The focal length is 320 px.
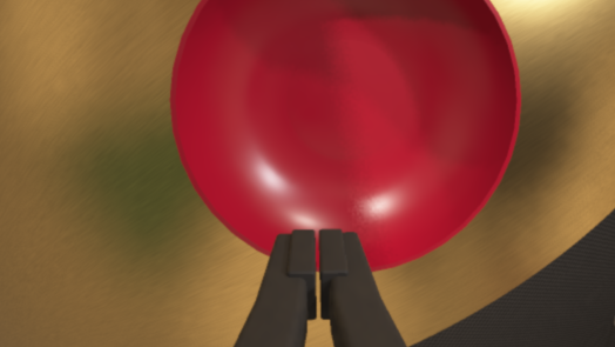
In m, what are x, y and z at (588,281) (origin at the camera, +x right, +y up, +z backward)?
(1.396, -0.547, -1.061)

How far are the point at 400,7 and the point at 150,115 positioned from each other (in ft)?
0.534

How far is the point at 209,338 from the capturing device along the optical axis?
0.241m

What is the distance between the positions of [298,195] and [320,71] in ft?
0.238

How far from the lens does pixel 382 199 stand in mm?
184

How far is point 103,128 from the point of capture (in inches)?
7.26

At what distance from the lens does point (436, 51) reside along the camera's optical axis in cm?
15.8

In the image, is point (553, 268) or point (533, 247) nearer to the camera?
point (533, 247)

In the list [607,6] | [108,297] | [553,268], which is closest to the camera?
[607,6]

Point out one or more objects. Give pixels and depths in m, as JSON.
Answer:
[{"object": "bowl", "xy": [346, 100], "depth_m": 0.174}]

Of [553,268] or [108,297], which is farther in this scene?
[553,268]

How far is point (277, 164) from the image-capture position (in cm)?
18.2

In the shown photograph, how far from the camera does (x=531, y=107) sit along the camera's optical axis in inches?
6.92

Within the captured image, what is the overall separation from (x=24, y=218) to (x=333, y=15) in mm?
314

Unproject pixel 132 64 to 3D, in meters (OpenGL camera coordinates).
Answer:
(-0.112, 0.069, -0.171)

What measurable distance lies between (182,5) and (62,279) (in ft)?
0.885

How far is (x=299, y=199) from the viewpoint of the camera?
0.183 metres

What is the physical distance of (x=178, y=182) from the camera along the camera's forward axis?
7.71 inches
